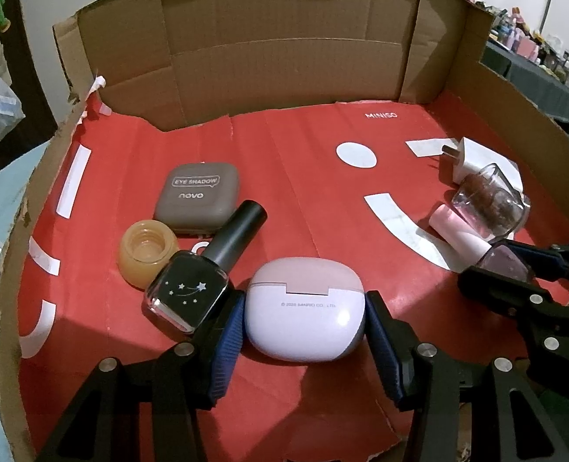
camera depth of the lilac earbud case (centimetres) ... 10
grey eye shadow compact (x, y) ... <196, 197>
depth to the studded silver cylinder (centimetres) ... not visible
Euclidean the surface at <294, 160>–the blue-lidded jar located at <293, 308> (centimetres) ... can't see any blue-lidded jar
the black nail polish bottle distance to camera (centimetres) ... 11
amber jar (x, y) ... <146, 251>
